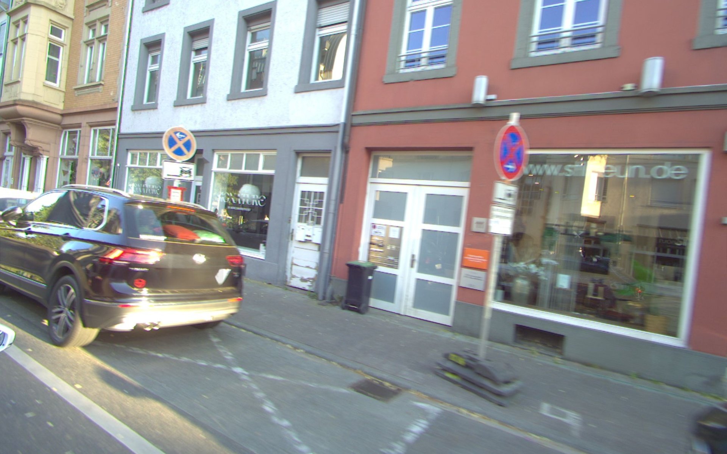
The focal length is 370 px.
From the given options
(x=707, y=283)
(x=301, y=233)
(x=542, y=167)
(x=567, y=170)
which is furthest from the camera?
(x=301, y=233)

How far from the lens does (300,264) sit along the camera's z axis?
8.45m

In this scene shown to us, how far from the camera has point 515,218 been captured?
422 cm

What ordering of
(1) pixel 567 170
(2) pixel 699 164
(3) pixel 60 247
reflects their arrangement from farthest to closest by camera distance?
(1) pixel 567 170
(2) pixel 699 164
(3) pixel 60 247

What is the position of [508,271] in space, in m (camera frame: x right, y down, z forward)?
(2.51, 0.58, 6.54)

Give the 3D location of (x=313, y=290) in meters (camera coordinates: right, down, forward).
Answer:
(-1.13, 1.11, 8.14)

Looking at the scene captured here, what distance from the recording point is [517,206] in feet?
13.9

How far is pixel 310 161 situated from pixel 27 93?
42.6ft

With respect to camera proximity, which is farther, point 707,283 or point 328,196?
point 328,196

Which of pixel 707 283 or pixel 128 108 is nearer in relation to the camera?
pixel 707 283

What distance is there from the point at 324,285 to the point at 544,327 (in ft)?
13.5

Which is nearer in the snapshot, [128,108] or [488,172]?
[488,172]

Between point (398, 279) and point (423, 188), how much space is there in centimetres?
175

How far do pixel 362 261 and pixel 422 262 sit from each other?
131 centimetres

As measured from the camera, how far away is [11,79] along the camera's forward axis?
15.0 meters

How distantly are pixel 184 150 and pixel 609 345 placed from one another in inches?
298

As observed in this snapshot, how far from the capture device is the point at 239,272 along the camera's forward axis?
183 inches

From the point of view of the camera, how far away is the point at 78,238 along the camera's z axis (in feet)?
12.6

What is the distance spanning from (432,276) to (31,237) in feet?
19.4

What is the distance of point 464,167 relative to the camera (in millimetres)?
6748

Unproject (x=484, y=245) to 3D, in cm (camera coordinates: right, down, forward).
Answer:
(197, 13, 619)

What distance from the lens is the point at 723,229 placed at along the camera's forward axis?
4.68 m

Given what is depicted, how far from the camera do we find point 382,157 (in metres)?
7.67
